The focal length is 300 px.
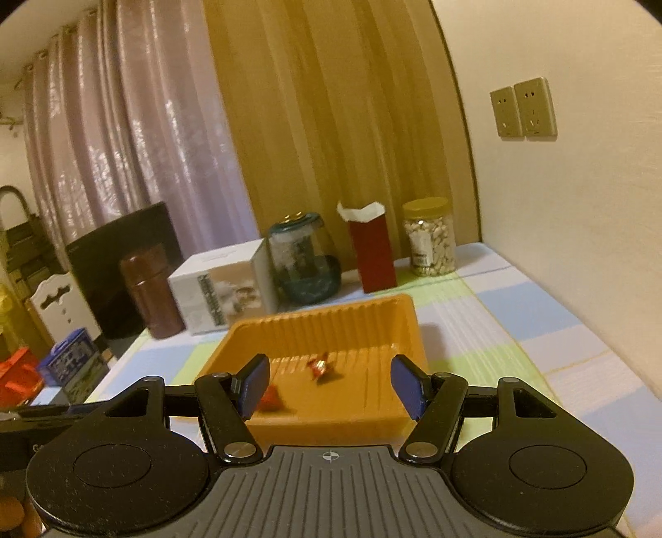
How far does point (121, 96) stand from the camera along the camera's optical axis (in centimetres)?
118.9

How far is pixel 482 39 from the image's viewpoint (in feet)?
1.181

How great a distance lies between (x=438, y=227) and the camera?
0.541m

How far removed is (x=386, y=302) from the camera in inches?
16.26

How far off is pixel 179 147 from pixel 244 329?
1343 mm

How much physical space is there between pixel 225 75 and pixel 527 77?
0.577 meters

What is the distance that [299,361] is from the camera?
17.61 inches

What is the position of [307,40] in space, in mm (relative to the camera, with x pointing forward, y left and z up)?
(497, 46, 513)

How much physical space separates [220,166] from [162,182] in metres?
0.350

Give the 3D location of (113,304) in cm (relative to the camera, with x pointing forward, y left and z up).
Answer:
(84.4, 71.1, -6.0)

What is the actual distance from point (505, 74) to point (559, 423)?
0.527m

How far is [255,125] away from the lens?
57.8cm

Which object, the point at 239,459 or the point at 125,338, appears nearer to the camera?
the point at 239,459

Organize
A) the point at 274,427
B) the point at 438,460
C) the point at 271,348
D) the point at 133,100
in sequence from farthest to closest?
the point at 133,100 → the point at 271,348 → the point at 274,427 → the point at 438,460

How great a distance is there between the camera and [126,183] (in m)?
1.366

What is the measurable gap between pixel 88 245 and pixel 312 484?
1.052m

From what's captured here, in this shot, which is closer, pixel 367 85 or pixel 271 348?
pixel 271 348

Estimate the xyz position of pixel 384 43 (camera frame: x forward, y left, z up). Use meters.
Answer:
(0.498, -0.115, 0.510)

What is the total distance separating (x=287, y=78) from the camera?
535 millimetres

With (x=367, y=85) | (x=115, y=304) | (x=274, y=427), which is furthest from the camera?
(x=115, y=304)

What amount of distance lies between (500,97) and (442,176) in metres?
0.241

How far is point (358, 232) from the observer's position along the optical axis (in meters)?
0.532

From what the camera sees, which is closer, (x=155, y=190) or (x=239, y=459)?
(x=239, y=459)
